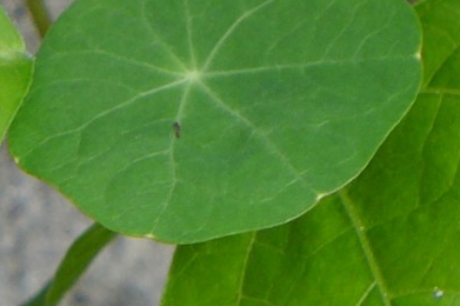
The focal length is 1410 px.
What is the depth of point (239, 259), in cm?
18.7
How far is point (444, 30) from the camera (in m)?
0.189
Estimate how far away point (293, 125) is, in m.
0.176
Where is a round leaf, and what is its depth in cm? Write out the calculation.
Location: (219, 84)
Endpoints: (14, 154), (413, 13)
Apparent size = √((413 - 14)² + (154 - 13)²) = 423 px
Physical size ≈ 5.5 cm
Depth = focal length · physical size / apparent size = 1410 · 5.5 / 423 = 18.3 cm
